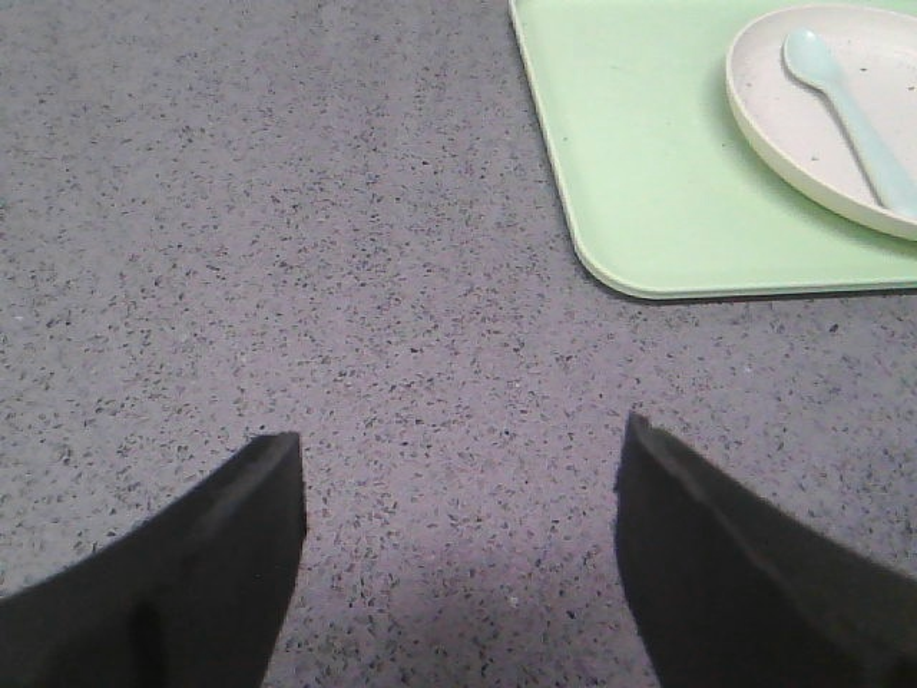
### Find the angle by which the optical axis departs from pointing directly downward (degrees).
about 34 deg

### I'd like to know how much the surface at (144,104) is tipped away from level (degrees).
about 0 deg

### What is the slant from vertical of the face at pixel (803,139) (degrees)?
about 90 deg

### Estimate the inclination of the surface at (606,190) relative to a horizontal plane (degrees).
about 1 deg

